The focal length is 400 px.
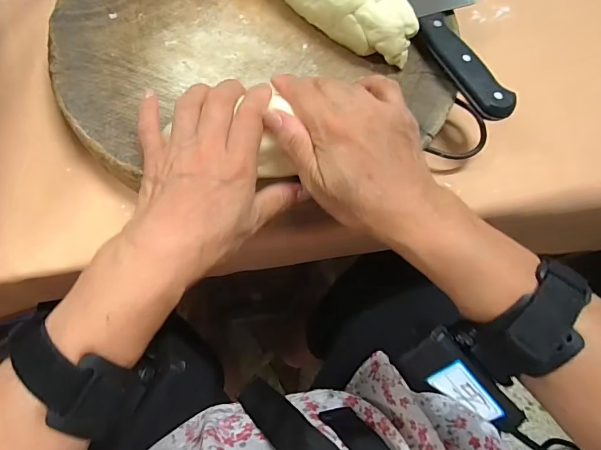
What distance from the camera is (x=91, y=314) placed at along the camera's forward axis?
195mm

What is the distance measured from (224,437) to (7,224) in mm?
246

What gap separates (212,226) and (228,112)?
0.254 ft

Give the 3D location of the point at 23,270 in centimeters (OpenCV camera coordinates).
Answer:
(-21.2, 3.5, 28.8)

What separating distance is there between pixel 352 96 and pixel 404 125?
0.040 m

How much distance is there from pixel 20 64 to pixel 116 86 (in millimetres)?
119

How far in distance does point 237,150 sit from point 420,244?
123 mm

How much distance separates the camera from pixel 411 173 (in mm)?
248

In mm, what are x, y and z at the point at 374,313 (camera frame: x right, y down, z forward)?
(84, 101, 480)

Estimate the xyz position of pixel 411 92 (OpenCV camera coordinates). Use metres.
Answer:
(0.092, -0.112, 0.333)

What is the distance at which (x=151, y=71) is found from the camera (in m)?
0.311

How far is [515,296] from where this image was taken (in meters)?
0.230

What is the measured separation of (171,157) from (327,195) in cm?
10.0

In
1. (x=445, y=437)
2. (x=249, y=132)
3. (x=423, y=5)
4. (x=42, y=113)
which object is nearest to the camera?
(x=249, y=132)

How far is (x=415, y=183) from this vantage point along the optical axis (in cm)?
24.6

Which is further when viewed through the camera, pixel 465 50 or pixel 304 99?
pixel 465 50

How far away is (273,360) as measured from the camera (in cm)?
95.5

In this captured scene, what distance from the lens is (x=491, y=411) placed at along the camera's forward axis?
252 mm

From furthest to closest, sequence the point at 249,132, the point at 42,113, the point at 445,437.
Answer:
the point at 445,437, the point at 42,113, the point at 249,132

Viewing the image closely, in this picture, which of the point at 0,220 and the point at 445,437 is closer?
the point at 0,220

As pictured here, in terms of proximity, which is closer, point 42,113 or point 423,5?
point 42,113

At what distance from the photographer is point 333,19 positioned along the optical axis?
31.9 cm

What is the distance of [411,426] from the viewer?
1.165ft
